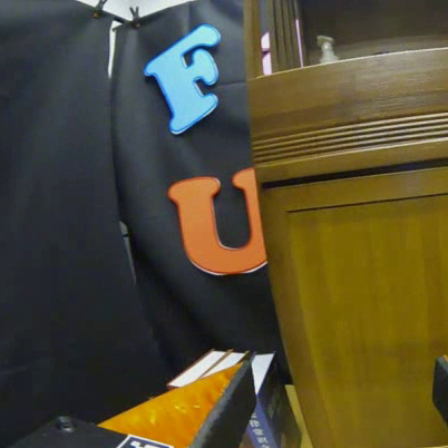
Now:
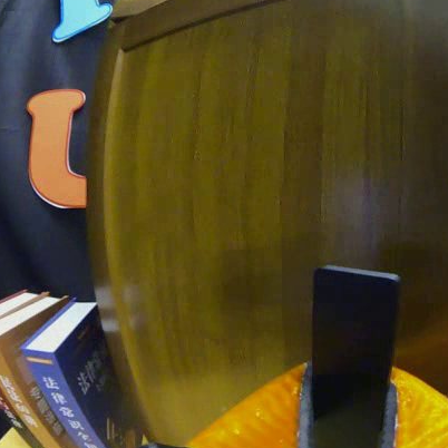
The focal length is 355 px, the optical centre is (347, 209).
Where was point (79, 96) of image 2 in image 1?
[214, 182]
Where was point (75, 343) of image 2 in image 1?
[268, 387]
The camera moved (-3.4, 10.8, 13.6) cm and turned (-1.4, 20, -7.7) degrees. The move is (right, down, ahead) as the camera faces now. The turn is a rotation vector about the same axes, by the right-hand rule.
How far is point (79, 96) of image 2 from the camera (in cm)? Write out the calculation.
Same point in image 1: (214, 182)
Lens distortion: too large to triangulate
Depth by eye ≈ 56.0 cm
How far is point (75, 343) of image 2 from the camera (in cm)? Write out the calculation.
Same point in image 1: (268, 387)
Lens distortion: too large to triangulate
Depth by eye ≈ 25.5 cm
